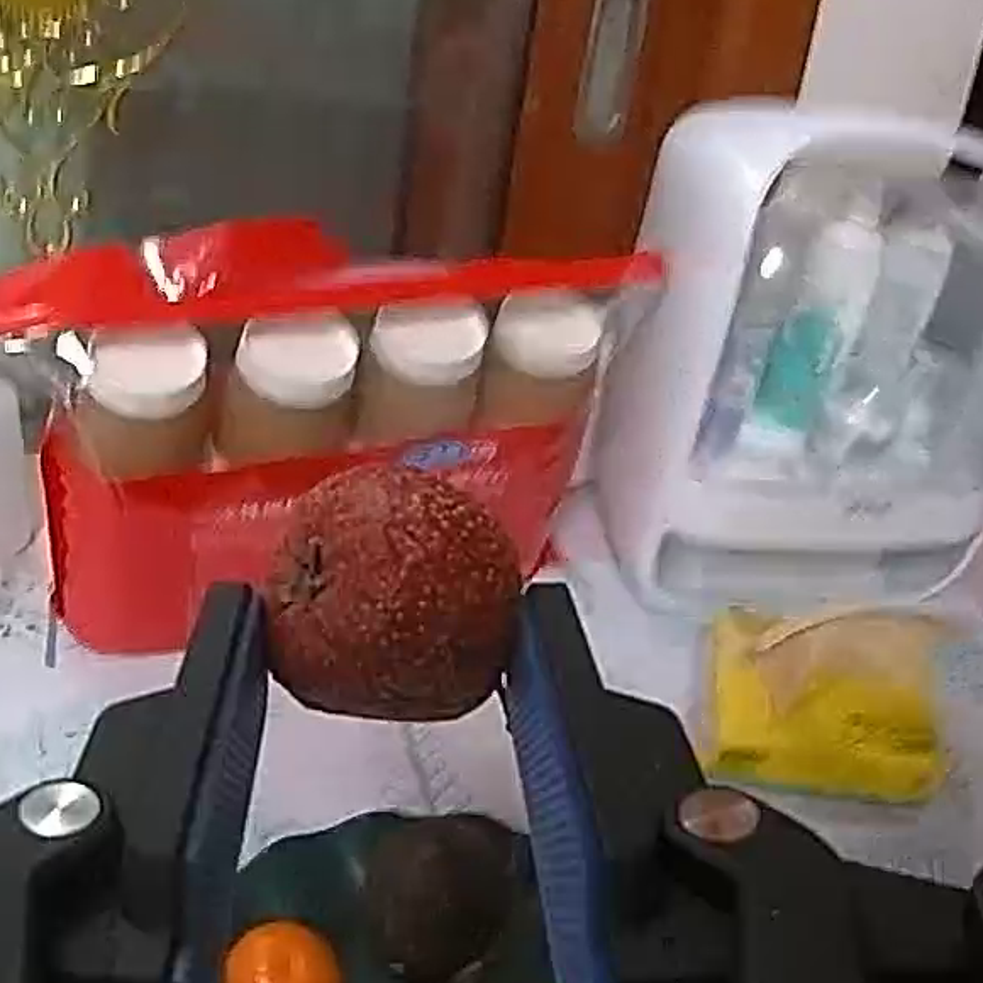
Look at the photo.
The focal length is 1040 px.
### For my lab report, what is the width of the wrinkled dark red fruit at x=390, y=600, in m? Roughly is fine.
It measures about 0.03 metres.

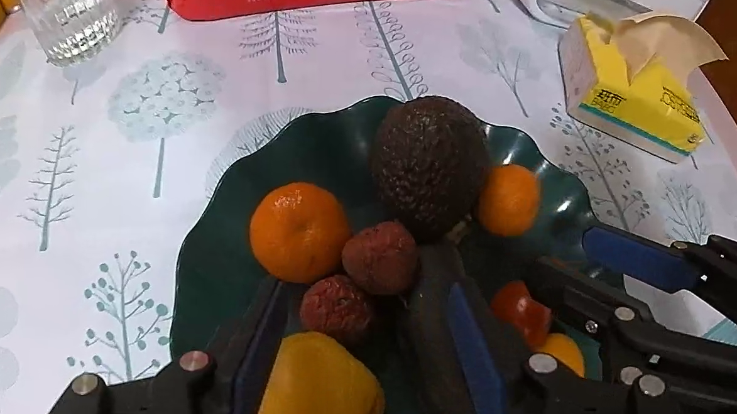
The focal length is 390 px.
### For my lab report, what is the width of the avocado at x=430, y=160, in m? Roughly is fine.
It measures about 0.06 metres.

